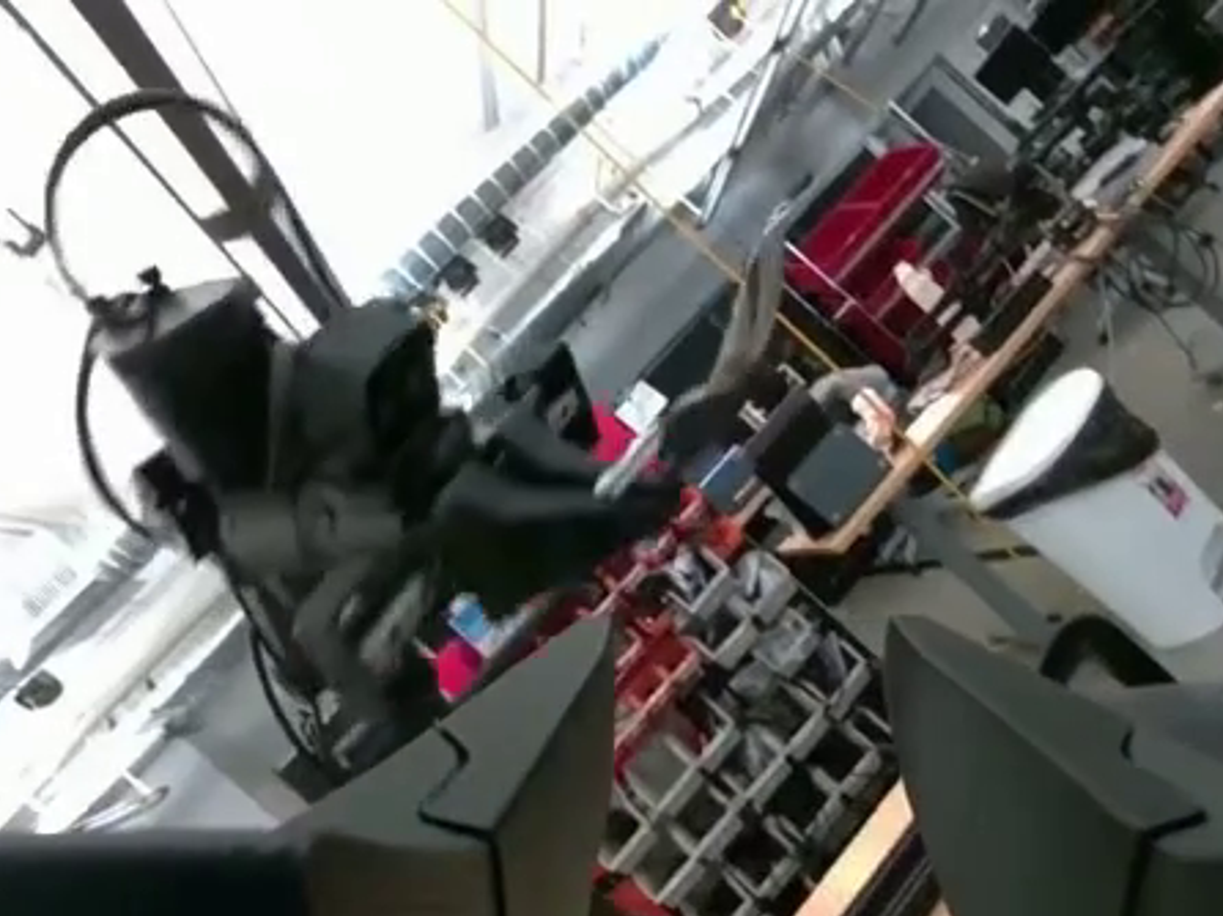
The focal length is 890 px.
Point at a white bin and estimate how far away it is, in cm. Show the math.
Pixel: (1081, 484)
Opposite edges: (1075, 578), (1170, 457)
Span in the image = sqrt((1170 - 1075)**2 + (578 - 457)**2) = 154 px
Actual span ~ 37.1 cm
Depth = focal length * actual span / span in the image = 890 * 37.1 / 154 = 214.4 cm
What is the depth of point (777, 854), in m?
2.214
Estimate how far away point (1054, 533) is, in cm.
210.8
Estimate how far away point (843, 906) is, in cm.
74.0
